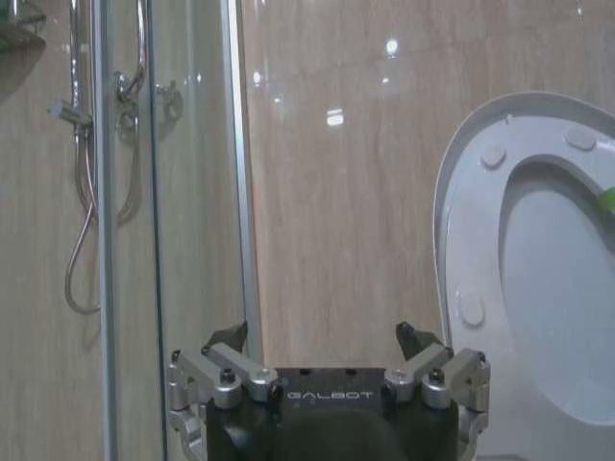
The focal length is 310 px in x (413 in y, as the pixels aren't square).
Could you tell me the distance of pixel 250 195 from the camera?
0.853 metres

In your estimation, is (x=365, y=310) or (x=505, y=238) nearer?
(x=505, y=238)

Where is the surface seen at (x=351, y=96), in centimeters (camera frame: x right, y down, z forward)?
(11.5, -28.0, 83.7)

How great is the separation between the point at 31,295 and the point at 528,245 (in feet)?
4.135

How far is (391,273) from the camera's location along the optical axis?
81.3cm

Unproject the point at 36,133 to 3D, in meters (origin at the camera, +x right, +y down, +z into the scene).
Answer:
(-0.835, -0.239, 0.967)

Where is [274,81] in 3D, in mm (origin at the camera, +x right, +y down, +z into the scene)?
(-94, -322, 869)

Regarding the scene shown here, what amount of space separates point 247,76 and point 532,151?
694mm

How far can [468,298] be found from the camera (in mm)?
449

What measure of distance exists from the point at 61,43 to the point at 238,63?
23.12 inches

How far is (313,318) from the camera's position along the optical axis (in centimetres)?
83.2

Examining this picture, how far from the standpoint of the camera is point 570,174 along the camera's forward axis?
1.630 feet

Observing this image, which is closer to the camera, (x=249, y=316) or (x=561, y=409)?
(x=561, y=409)

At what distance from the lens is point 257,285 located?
84.8 centimetres

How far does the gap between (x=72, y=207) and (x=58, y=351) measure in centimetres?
31.4

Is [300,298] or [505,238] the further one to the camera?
[300,298]

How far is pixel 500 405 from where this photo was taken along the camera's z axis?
419mm

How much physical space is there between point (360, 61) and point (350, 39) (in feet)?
0.182

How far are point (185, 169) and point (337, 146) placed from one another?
15.87 inches

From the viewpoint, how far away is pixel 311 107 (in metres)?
0.850

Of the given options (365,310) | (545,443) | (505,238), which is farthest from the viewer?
(365,310)

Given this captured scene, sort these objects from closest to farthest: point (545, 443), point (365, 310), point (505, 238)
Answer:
point (545, 443) → point (505, 238) → point (365, 310)

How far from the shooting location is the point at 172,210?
0.530m
